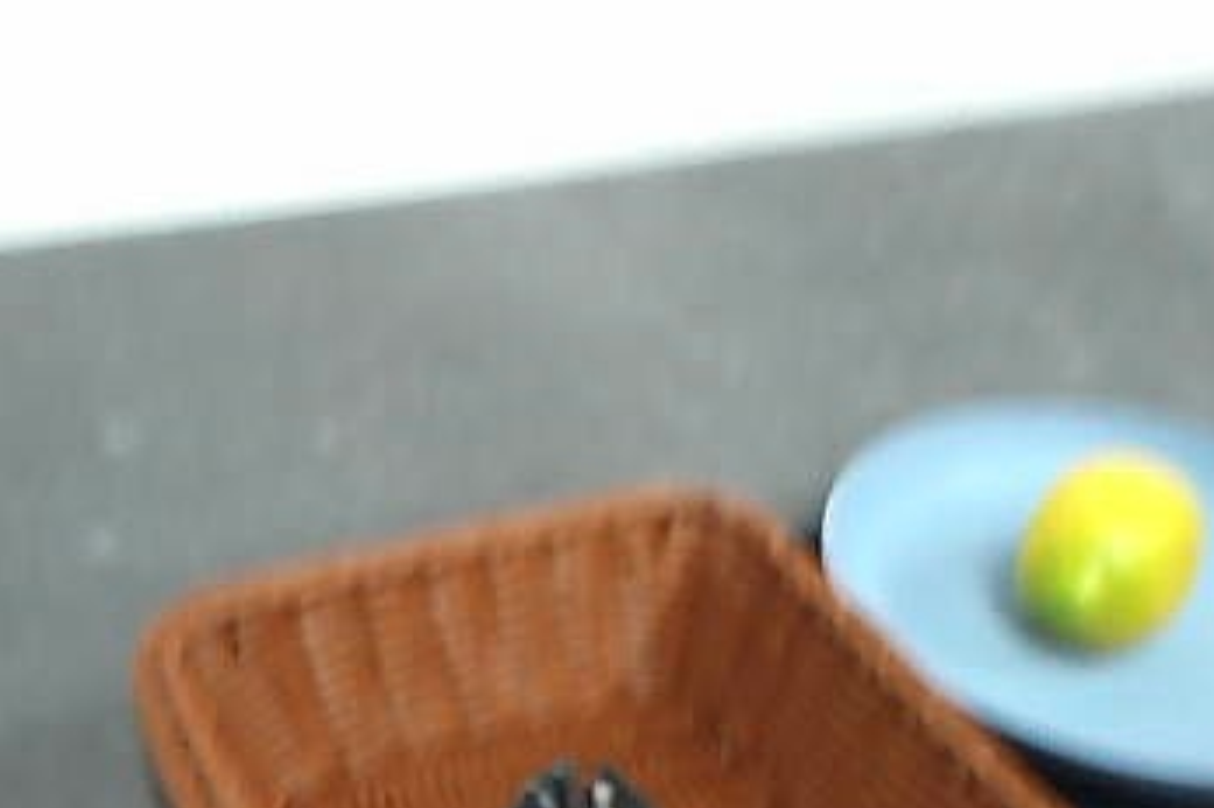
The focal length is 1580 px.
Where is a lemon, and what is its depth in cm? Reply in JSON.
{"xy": [1117, 533], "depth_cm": 50.6}
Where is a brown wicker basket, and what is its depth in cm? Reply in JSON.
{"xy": [348, 711], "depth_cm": 46.1}
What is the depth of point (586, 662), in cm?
49.3
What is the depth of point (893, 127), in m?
0.920
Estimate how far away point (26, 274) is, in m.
0.732
